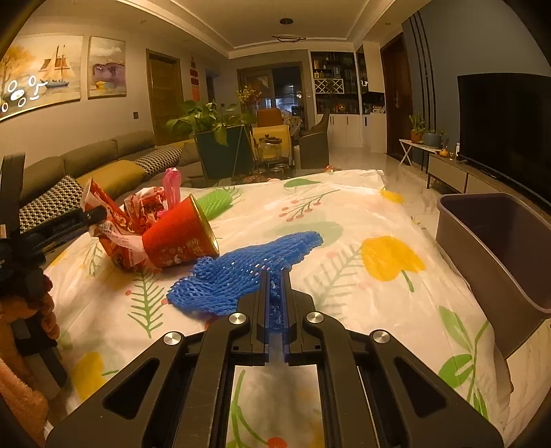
> What's the z-distance of point (277,167) from the camera in mm?
approximately 918 millimetres
> How far is the cup near (179,238) from me, looking through this camera in mm?
approximately 227 millimetres
> Kindly provide the distance between point (158,149) and the cup near (179,238). Give it in mm.
approximately 2323 millimetres
